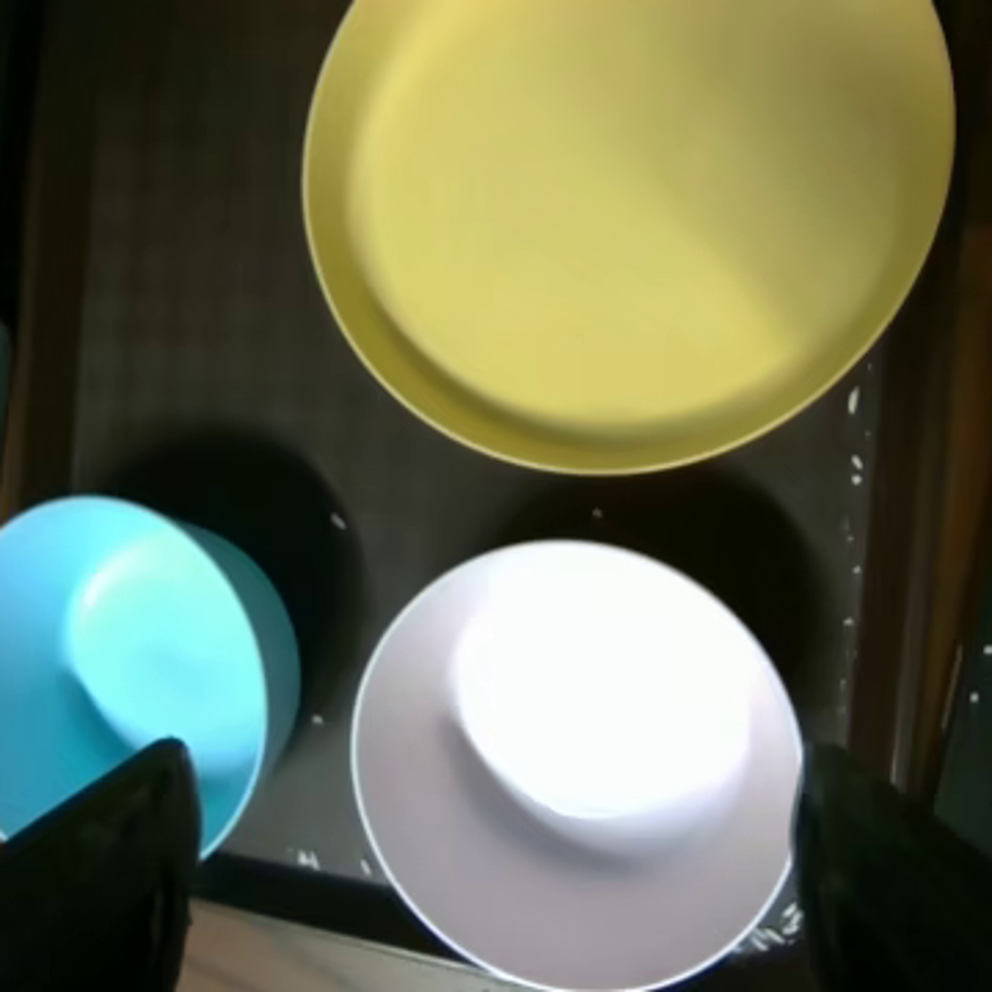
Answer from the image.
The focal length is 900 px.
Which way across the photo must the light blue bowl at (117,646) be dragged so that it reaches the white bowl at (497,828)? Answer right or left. right
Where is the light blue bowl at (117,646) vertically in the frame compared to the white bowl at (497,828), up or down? up
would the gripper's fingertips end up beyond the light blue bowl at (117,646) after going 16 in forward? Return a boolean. true
